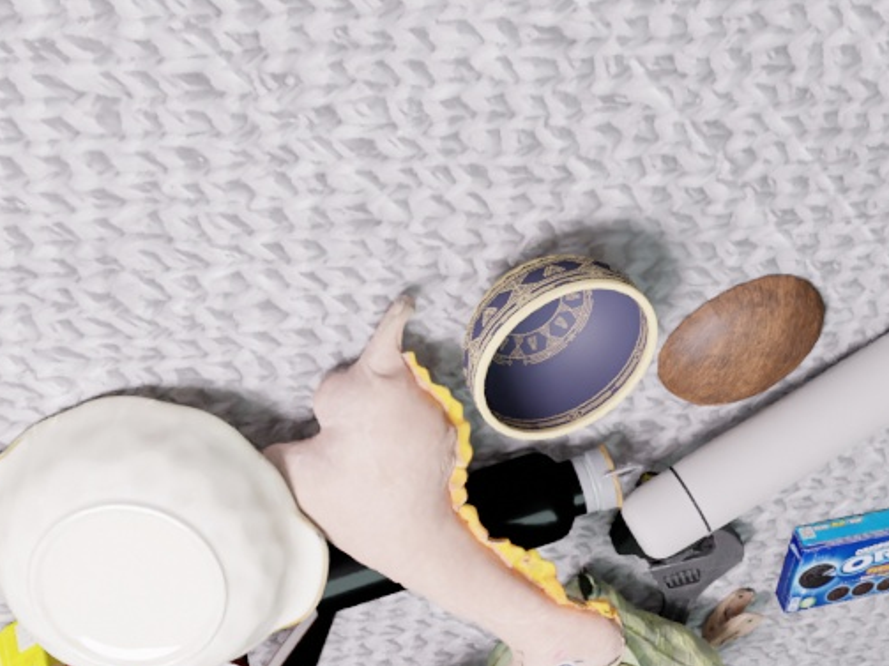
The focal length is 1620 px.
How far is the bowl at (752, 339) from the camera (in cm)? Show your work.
Edge pixels: (665, 387), (820, 293)
Physical span across the line of sight ≈ 11.5 cm
Span in the image = sqrt((820 - 665)^2 + (387 - 293)^2) = 181 px
Distance from the camera = focal length * physical span / span in the image = 1620 * 11.5 / 181 = 102.9 cm
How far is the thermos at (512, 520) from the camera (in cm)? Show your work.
Edge pixels: (326, 587), (622, 600)
Physical span across the line of sight ≈ 19.2 cm
Span in the image = sqrt((622 - 326)^2 + (600 - 587)^2) = 296 px
Distance from the camera = focal length * physical span / span in the image = 1620 * 19.2 / 296 = 105.1 cm
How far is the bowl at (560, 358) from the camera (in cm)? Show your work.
Edge pixels: (464, 345), (657, 345)
Physical span across the line of sight ≈ 11.0 cm
Span in the image = 657 - 464 = 193 px
Distance from the camera = focal length * physical span / span in the image = 1620 * 11.0 / 193 = 92.3 cm
